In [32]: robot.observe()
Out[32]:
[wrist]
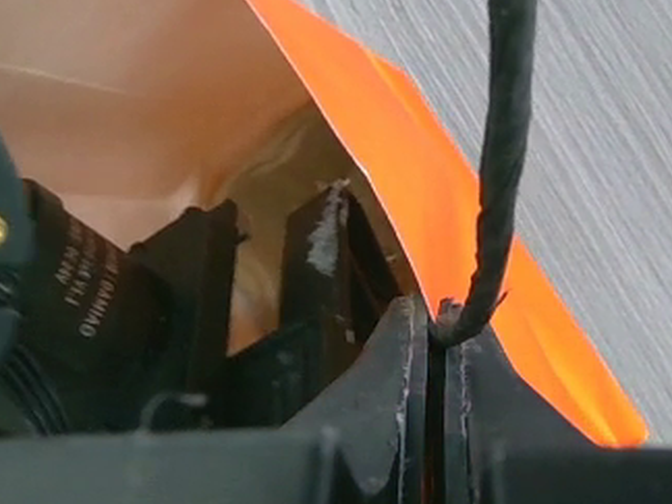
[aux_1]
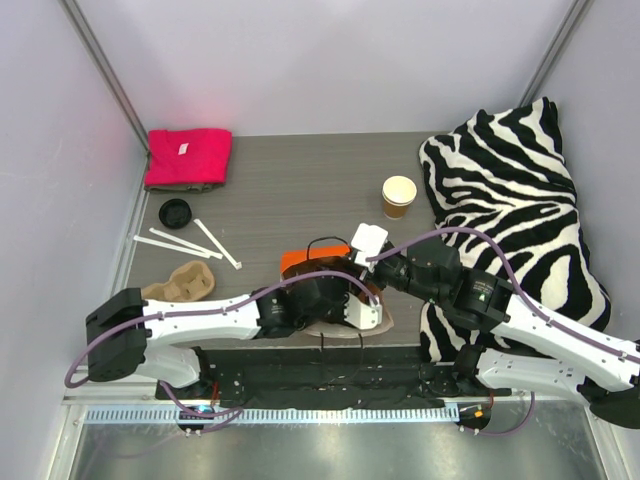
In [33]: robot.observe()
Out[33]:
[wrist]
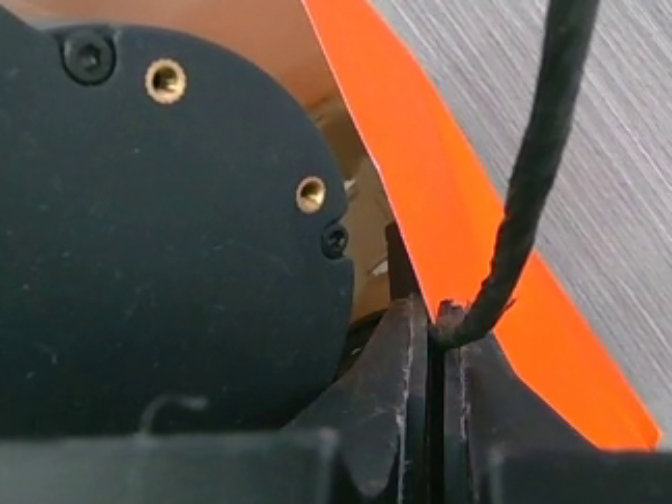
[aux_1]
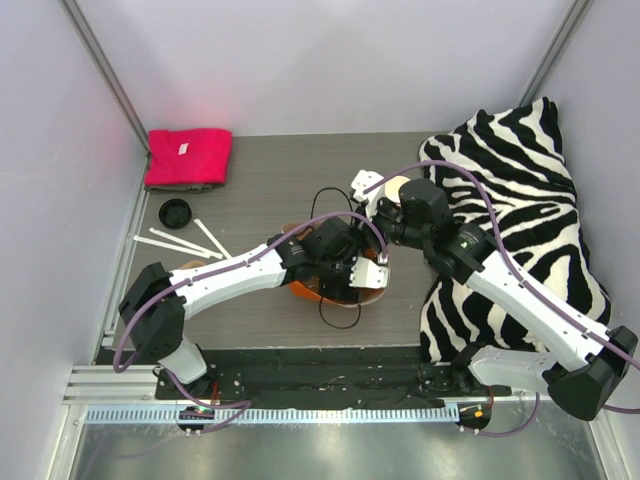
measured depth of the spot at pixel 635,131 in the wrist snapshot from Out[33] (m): 0.421
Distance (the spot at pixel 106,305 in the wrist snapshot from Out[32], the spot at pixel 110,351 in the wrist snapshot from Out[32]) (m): 0.010
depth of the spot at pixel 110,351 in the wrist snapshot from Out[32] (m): 0.186
